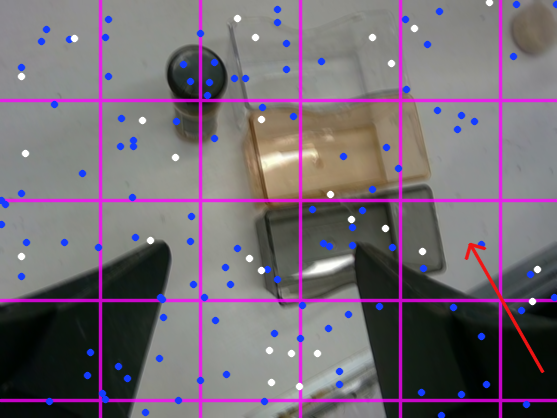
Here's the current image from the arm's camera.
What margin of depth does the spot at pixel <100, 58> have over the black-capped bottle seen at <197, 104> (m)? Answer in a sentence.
Taking the black-capped bottle seen at <197, 104> as the reference, the spot at pixel <100, 58> is farther away by 0.082 m.

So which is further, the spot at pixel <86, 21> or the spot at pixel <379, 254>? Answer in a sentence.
Checking the spot at pixel <86, 21> against the spot at pixel <379, 254>, the farther from the camera turns out to be the spot at pixel <86, 21>.

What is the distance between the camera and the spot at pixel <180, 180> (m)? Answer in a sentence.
The camera depth at the spot at pixel <180, 180> is 0.326 m.

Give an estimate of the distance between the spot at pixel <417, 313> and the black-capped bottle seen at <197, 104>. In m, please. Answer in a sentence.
The Euclidean distance from the spot at pixel <417, 313> to the black-capped bottle seen at <197, 104> measures 0.202 m.

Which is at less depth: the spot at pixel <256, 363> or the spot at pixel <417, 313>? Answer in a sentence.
Between the spot at pixel <417, 313> and the spot at pixel <256, 363>, the nearer to the camera turns out to be the spot at pixel <417, 313>.

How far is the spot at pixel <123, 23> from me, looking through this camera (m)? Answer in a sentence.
The range from the camera to the spot at pixel <123, 23> is 0.326 m.

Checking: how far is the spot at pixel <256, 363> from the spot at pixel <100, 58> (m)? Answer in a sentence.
The spot at pixel <256, 363> and the spot at pixel <100, 58> sit about 0.325 m from each other.

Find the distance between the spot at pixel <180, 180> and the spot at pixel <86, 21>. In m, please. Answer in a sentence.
Taking depth into account, the spot at pixel <180, 180> and the spot at pixel <86, 21> are 0.173 m apart.

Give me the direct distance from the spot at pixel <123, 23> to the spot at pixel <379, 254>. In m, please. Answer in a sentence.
The direct distance between the spot at pixel <123, 23> and the spot at pixel <379, 254> works out to 0.335 m.

